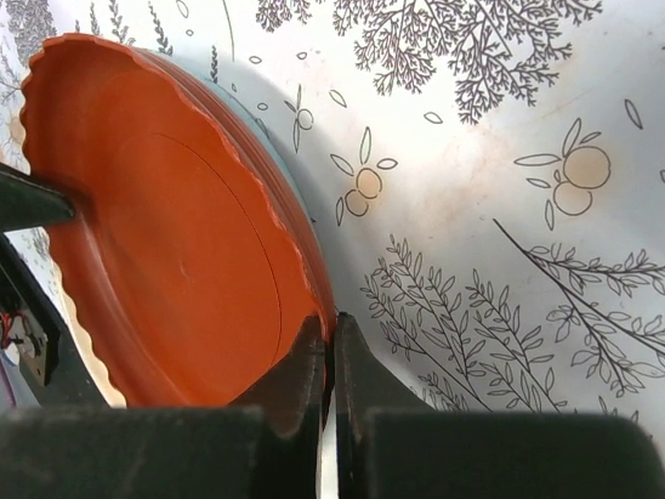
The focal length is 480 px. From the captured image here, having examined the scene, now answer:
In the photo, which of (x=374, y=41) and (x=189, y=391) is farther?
(x=189, y=391)

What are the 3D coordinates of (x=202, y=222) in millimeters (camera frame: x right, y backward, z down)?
(-47, -171, -9)

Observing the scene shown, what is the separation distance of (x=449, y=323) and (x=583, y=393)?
1.54 inches

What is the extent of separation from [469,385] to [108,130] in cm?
16.2

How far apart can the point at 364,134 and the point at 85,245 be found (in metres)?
0.157

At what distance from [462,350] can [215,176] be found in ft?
0.312

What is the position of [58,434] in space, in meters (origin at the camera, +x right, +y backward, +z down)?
(-0.020, -0.033, 0.013)

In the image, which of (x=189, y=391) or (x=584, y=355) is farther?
(x=189, y=391)

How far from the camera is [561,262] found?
0.384 feet

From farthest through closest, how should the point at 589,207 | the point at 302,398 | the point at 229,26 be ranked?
the point at 229,26
the point at 589,207
the point at 302,398

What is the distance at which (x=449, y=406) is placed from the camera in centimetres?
14.7

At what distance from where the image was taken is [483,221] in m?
0.127

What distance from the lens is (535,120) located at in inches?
4.48

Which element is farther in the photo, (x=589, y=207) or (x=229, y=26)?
(x=229, y=26)

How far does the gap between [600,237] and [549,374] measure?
0.039 meters

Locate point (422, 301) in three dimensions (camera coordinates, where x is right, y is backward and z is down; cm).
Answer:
(2.7, -14.4, 1.6)

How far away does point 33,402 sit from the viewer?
43.2 centimetres

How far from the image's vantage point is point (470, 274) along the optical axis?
0.133 m

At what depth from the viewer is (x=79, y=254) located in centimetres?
23.0

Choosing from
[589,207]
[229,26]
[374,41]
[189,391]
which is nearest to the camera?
[589,207]

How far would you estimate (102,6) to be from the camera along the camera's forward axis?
0.708 ft

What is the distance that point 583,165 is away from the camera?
0.109 m

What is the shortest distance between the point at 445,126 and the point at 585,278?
2.06 inches
